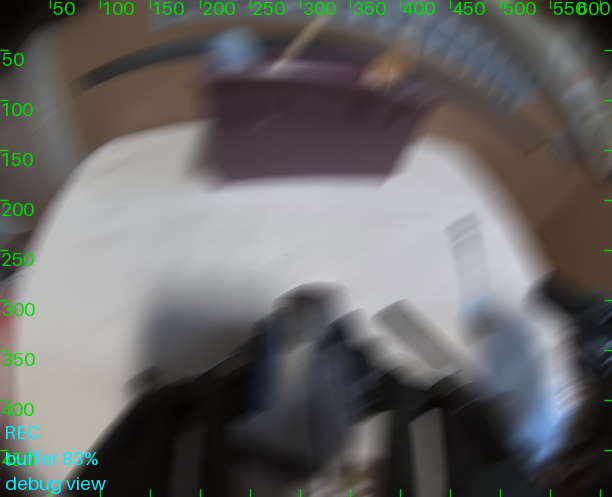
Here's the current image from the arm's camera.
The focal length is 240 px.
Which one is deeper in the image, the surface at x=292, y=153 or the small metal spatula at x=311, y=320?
The surface at x=292, y=153

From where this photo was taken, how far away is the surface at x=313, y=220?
180 mm

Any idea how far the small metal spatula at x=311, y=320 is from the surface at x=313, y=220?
84 mm

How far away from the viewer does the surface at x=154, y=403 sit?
51 mm

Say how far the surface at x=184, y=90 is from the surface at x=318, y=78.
215 mm

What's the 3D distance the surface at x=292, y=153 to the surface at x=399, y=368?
167 mm

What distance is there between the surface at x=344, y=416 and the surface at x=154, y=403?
98 mm

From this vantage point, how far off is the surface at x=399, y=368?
73 mm

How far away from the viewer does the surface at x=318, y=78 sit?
117 mm

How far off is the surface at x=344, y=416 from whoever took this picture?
108 mm

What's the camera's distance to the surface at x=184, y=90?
213 mm

